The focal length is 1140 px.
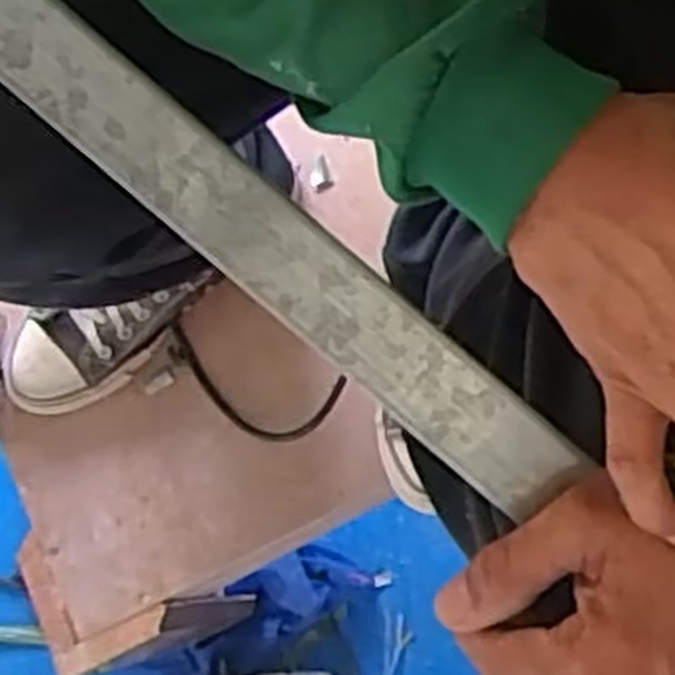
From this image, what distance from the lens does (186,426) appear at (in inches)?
36.24

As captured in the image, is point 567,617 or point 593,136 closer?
point 593,136

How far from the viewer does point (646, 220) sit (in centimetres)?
35.2

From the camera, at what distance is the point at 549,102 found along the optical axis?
0.365 meters

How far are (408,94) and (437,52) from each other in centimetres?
1.6

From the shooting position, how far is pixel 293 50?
398 mm

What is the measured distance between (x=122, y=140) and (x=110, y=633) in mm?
563

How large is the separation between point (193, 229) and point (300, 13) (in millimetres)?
90

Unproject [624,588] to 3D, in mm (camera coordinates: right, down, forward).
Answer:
(99, 86, 398)

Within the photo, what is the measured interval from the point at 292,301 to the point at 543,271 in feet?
0.326

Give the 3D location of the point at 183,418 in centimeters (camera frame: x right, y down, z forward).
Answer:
(-12.2, 6.3, 92.2)

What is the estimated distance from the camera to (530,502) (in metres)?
0.440

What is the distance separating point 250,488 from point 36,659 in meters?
0.700

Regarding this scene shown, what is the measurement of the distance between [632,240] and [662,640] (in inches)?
5.50

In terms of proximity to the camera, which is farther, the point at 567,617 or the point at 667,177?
the point at 567,617

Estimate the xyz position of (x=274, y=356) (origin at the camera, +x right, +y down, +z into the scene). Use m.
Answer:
(-0.049, 0.014, 0.902)

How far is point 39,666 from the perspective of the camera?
147.9 cm

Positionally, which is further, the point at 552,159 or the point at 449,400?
the point at 449,400

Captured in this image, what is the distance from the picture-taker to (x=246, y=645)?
4.711ft

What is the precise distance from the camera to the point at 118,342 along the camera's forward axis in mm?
892

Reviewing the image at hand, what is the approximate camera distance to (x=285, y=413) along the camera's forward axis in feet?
2.921
